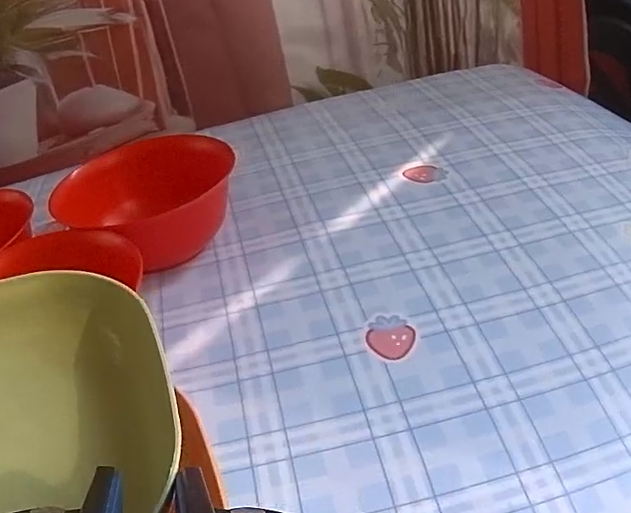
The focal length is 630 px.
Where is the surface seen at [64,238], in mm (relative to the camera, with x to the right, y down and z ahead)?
(-135, -11, 325)

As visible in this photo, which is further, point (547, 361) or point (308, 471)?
point (547, 361)

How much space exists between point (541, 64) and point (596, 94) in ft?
0.617

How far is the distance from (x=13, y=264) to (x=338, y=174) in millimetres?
227

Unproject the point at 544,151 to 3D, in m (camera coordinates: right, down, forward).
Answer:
(0.170, -0.078, 0.439)

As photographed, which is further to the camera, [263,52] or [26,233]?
[263,52]

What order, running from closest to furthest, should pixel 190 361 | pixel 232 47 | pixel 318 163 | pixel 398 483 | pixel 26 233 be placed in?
pixel 398 483
pixel 190 361
pixel 26 233
pixel 318 163
pixel 232 47

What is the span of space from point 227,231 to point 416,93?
9.99 inches

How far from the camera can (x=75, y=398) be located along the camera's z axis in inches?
7.33

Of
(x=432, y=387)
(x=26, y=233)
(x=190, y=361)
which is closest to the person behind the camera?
(x=432, y=387)

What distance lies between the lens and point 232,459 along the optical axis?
257 mm

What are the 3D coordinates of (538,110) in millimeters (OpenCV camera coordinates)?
(190, -122, 495)

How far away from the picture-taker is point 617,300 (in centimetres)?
30.8

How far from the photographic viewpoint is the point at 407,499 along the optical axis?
231 millimetres

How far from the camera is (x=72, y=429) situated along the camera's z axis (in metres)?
0.178

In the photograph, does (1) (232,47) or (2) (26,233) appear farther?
(1) (232,47)

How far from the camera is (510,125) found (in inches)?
18.73

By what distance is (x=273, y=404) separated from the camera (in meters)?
0.280

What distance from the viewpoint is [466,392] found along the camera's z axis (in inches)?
10.71

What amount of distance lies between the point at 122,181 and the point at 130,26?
271 millimetres

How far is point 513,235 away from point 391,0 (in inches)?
15.33

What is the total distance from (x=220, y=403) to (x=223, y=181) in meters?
0.128

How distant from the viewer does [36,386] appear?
191mm
